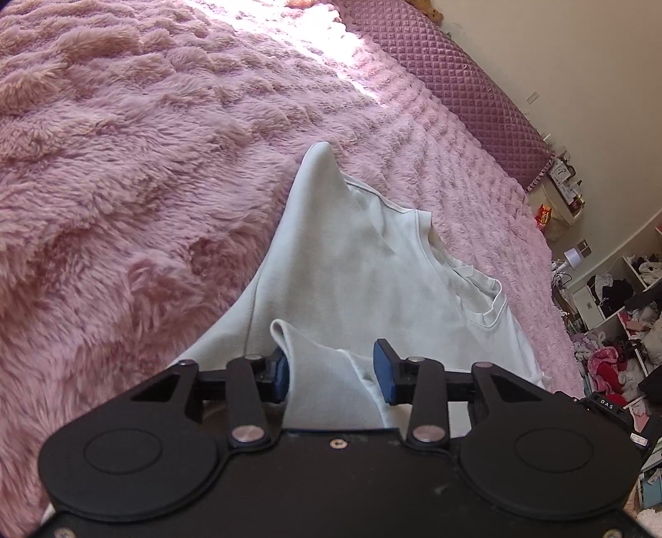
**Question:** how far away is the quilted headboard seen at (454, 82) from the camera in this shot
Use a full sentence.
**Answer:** The range from the camera to the quilted headboard seen at (454, 82) is 141.1 centimetres.

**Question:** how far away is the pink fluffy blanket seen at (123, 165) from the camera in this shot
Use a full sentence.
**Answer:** The range from the camera to the pink fluffy blanket seen at (123, 165) is 14.5 centimetres.

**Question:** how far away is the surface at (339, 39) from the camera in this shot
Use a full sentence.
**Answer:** The range from the camera to the surface at (339, 39) is 107.6 centimetres.

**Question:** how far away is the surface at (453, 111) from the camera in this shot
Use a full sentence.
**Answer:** The range from the camera to the surface at (453, 111) is 147.7 centimetres.

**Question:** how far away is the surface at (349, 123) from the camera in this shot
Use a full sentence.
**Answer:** The range from the camera to the surface at (349, 123) is 46.5 centimetres.

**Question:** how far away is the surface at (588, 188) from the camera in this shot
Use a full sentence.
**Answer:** The range from the camera to the surface at (588, 188) is 165.2 centimetres.

